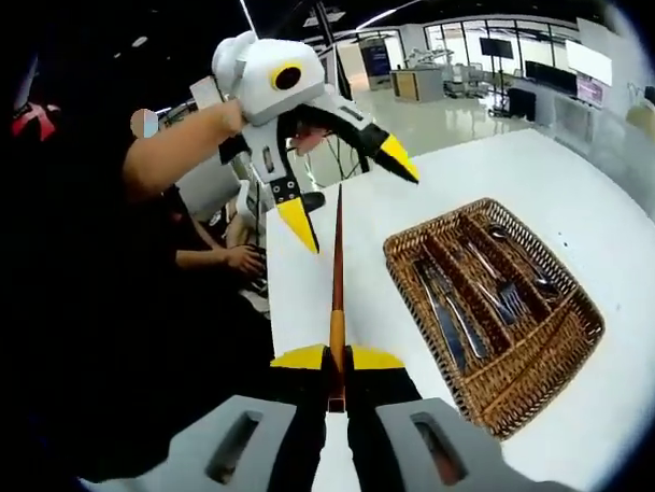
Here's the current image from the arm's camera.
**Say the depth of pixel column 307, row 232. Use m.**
Pixel column 307, row 232 sits about 0.19 m away.

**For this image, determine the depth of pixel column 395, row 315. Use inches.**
Roughly 13 in from the viewpoint.

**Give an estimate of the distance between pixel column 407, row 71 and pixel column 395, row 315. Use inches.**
About 209 in.

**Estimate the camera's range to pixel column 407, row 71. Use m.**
About 3.59 m from the camera.

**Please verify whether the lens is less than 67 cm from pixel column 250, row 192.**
No.

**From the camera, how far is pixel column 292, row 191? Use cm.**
I'd estimate 18 cm.

